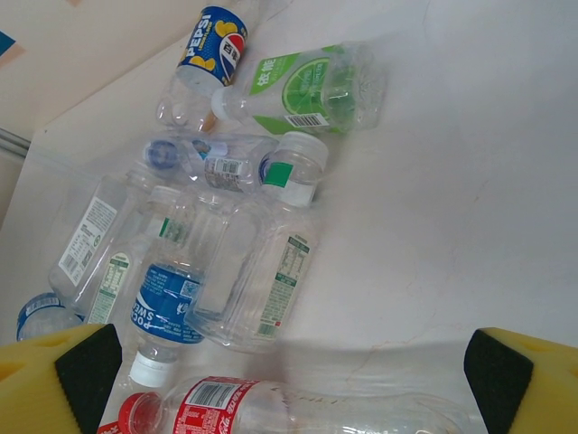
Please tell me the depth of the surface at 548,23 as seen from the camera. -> roughly 241 millimetres
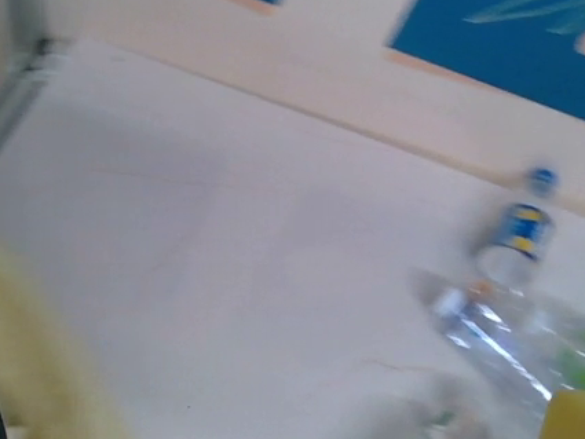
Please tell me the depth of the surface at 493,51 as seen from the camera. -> roughly 572 millimetres
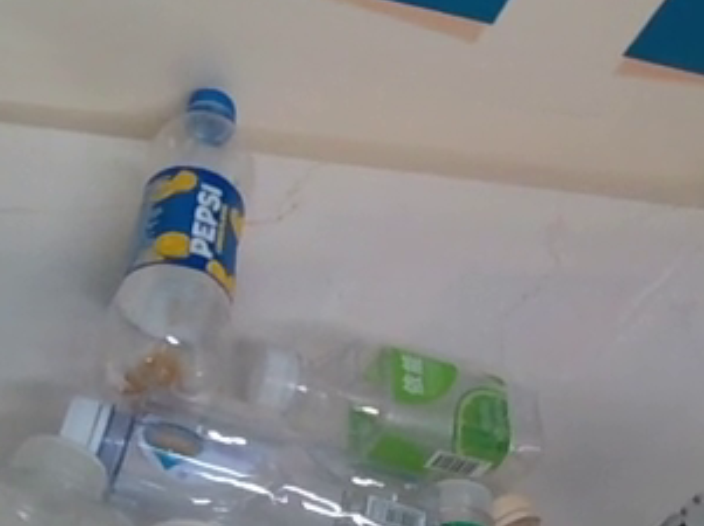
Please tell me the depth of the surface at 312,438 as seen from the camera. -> roughly 471 millimetres
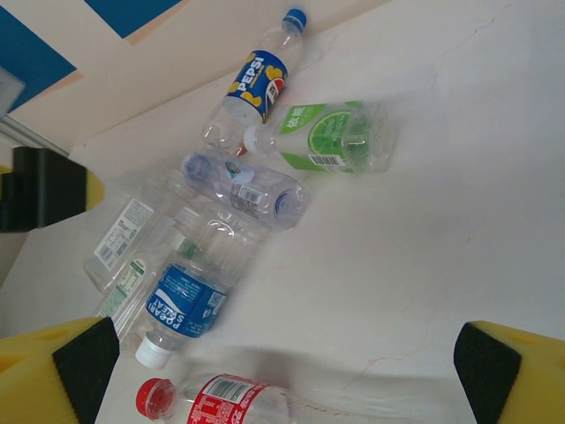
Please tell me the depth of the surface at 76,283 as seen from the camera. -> roughly 510 millimetres
